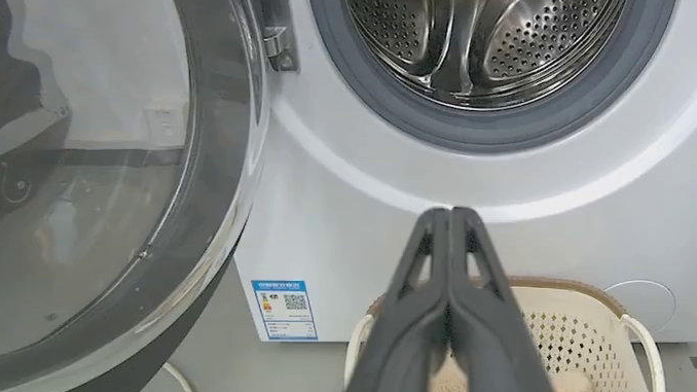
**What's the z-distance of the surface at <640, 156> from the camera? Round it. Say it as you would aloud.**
forty-eight centimetres

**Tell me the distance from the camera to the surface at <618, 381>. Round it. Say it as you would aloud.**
fifty centimetres

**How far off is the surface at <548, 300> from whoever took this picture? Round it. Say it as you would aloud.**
fifty-seven centimetres

